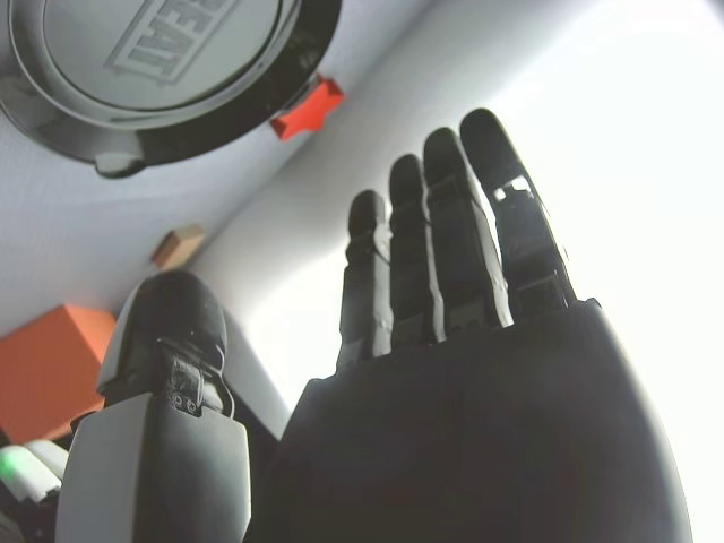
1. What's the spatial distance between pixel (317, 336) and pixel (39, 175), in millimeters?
About 295 mm.
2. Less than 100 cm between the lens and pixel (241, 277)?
Yep.
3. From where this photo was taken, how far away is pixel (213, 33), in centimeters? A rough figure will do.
Around 18 cm.
